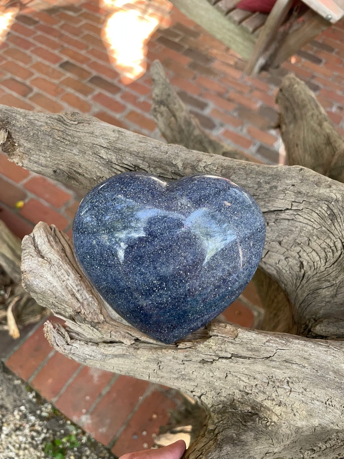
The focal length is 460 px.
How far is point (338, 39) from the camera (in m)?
2.010
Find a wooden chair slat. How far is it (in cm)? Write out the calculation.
Location: (254, 22)
Endpoints: (245, 27), (267, 14)
Apparent span = √((267 − 245)² + (27 − 14)²) = 26 px
Real span ≈ 8.5 cm
Depth = focal length × real span / apparent span = 460 × 8.5 / 26 = 150.4 cm
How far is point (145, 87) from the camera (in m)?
1.631
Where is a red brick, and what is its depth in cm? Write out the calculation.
Location: (114, 408)
Endpoints: (92, 436), (137, 379)
Apparent span = √((137 − 92)² + (436 − 379)²) = 73 px
Real span ≈ 16.3 cm
Depth = focal length × real span / apparent span = 460 × 16.3 / 73 = 102.7 cm
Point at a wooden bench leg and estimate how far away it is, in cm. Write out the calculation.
Location: (300, 37)
Endpoints: (271, 64), (323, 17)
Apparent span = √((323 − 271)² + (64 − 17)²) = 70 px
Real span ≈ 21.9 cm
Depth = focal length × real span / apparent span = 460 × 21.9 / 70 = 143.9 cm
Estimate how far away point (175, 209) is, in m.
0.776
